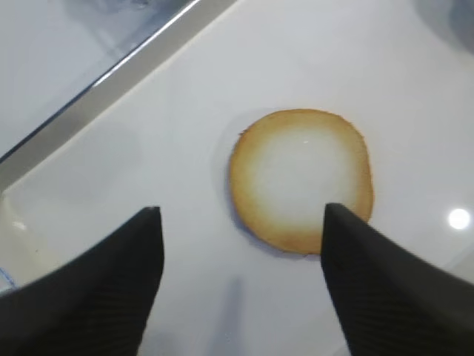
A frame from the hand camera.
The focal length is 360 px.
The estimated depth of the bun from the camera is 23.2 cm.
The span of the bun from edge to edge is 9.2 cm.
